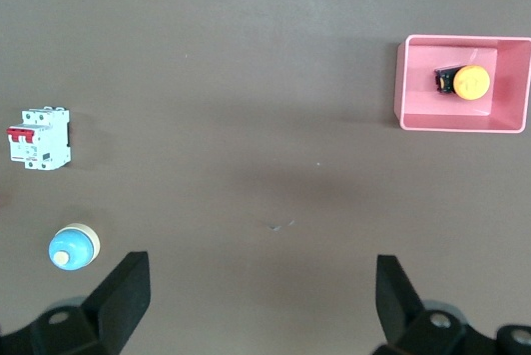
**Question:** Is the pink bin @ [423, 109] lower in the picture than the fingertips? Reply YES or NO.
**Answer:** NO.

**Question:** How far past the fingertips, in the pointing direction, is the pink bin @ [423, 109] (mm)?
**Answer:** 354 mm.

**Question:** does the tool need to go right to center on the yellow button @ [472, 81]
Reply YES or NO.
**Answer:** YES.

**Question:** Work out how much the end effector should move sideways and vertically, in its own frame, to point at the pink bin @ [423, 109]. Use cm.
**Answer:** Right: 18.9 cm, then up: 3.8 cm.

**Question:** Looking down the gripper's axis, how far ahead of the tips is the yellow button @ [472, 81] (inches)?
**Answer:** 10.6 in.

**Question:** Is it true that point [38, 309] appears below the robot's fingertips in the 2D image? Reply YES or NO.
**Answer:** YES.

